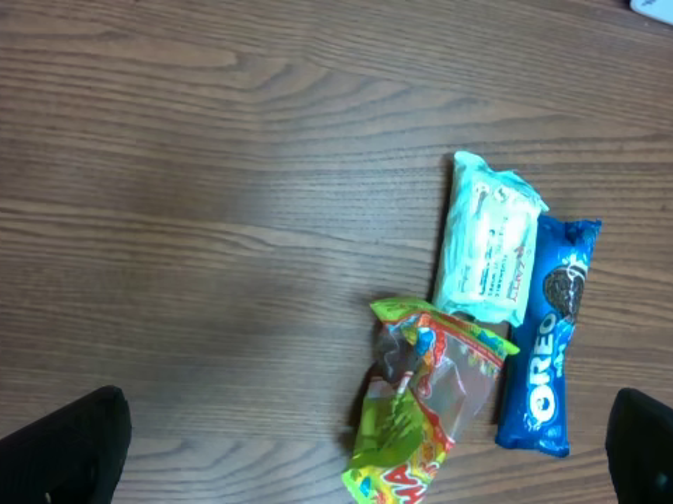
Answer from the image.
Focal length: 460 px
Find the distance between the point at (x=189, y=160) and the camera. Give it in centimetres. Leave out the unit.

33.0

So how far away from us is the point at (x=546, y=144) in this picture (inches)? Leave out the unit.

14.5

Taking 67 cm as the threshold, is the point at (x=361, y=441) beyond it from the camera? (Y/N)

N

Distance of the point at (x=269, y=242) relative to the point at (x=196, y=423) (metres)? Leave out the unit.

0.144

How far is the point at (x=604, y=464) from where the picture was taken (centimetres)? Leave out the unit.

39.3

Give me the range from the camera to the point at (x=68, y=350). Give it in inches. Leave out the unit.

12.8

